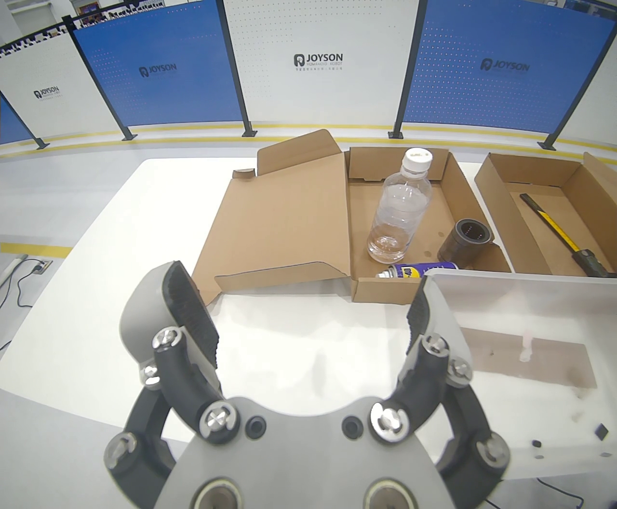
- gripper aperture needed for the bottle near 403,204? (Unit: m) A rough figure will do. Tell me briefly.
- About 0.06 m.
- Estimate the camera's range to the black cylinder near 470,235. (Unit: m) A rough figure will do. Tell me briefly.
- 0.35 m or so.
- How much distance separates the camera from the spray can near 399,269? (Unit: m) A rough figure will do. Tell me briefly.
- About 0.33 m from the camera.
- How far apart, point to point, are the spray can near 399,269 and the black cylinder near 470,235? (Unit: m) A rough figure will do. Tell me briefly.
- Close to 0.13 m.
